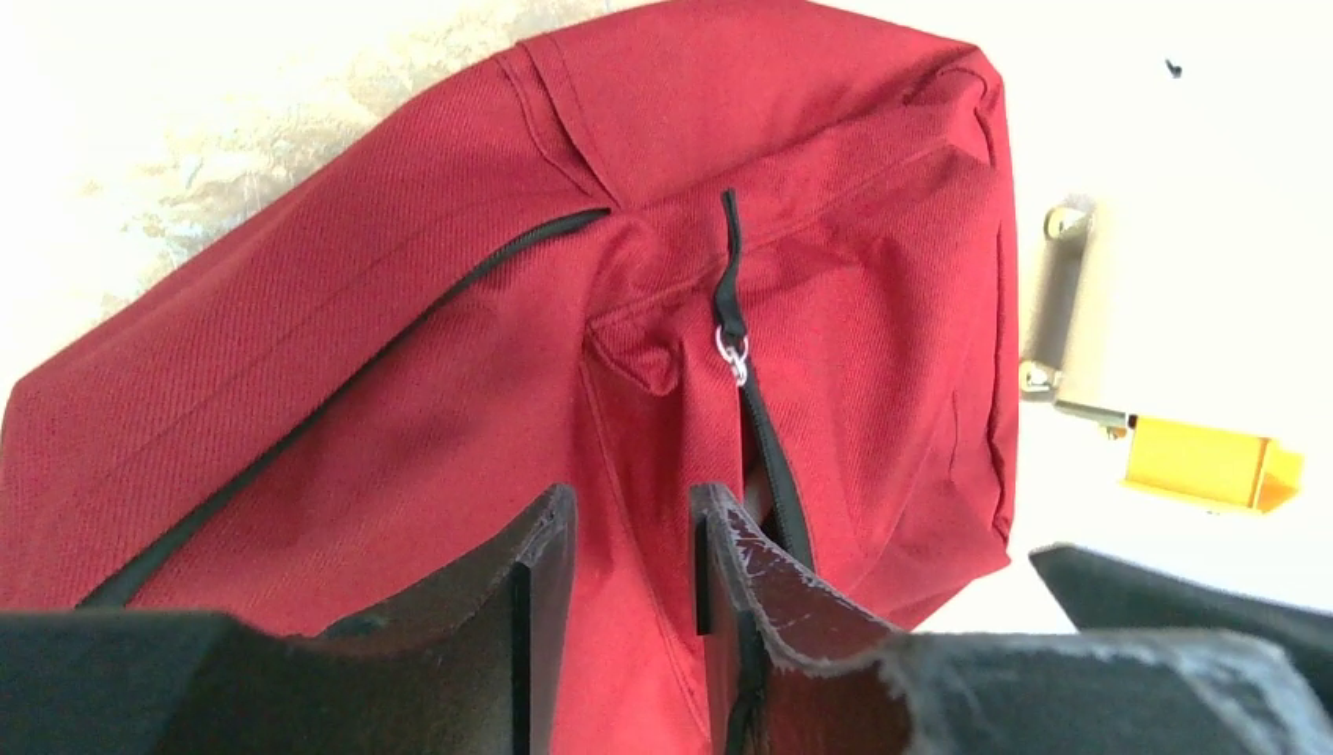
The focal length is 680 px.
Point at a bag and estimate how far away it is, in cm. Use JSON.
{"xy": [631, 283], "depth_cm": 19.7}
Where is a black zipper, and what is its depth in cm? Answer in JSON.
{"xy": [113, 593], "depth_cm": 13.1}
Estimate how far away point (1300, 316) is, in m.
0.409
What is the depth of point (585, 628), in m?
0.251
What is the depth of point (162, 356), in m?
0.139
